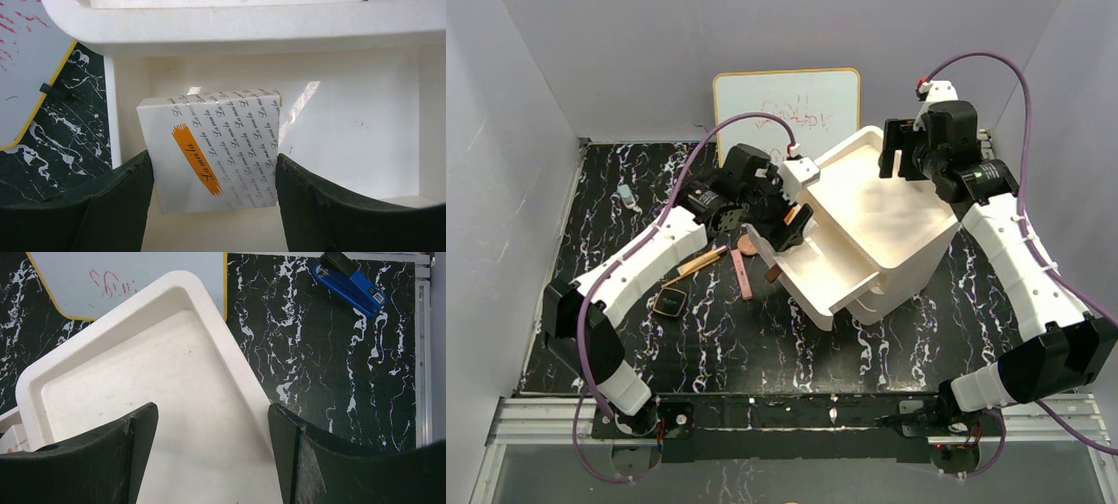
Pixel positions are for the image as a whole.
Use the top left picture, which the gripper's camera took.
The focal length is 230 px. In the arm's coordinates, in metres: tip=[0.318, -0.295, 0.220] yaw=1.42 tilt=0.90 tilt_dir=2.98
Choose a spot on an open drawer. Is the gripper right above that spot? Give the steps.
Open drawer: pixel (358, 136)
Going straight down, the gripper lands at: (215, 155)
Gap right in the image ≈ 0.122 m
Gap up in the image ≈ 0.011 m
Image right, in the arm's axes = (cos(yaw), sin(yaw)) = (cos(1.42), sin(1.42)) = (0.150, 0.989)
Image up, in the arm's axes = (-sin(yaw), cos(yaw)) = (-0.989, 0.150)
Move = gap right × image right + gap up × image up = 0.122 × (0.150, 0.989) + 0.011 × (-0.989, 0.150) = (0.007, 0.122) m
Target = tip + move = (0.318, -0.295) + (0.007, 0.122) = (0.325, -0.173) m
Distance to move = √(0.007² + 0.122²) = 0.122 m
Lined up (within 0.02 m)? 0.122 ≥ 0.02, so no
